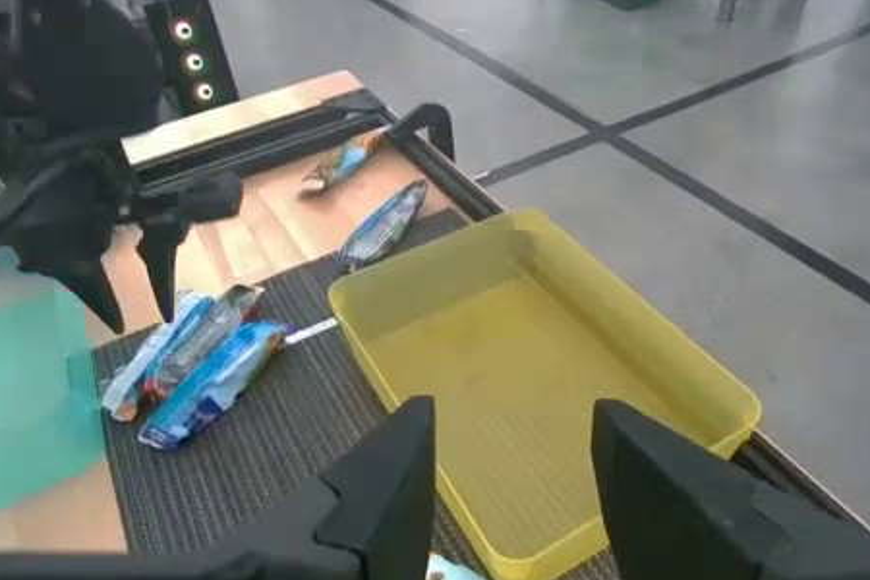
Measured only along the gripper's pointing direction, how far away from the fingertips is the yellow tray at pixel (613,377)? 32.4 centimeters
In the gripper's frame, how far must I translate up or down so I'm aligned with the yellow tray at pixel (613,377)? down: 14.3 centimeters
